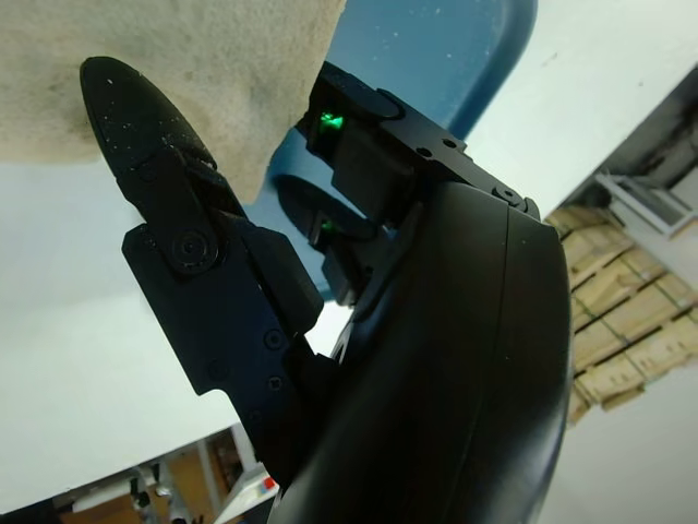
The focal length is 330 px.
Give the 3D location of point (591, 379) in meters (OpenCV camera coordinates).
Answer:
(2.157, 1.041, 2.743)

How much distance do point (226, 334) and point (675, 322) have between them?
3.553 m

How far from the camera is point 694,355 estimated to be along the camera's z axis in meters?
2.321

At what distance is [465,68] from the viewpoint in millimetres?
183

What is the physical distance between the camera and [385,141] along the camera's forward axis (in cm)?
10.1

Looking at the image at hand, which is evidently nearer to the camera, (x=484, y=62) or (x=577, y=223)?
(x=484, y=62)

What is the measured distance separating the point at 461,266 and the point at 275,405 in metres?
0.049

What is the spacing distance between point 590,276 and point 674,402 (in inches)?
46.58

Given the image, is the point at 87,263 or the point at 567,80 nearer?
the point at 87,263

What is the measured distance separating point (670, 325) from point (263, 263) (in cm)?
353.9

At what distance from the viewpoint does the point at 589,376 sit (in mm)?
2757

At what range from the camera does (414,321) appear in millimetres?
59

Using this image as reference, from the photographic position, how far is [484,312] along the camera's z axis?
0.060 metres

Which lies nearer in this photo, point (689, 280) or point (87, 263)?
point (87, 263)

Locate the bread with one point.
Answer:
(217, 54)

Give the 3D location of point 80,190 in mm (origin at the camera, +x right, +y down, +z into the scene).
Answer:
(-112, -29, 142)

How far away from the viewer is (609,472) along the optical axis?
2.784 m

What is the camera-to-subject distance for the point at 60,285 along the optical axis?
0.173m
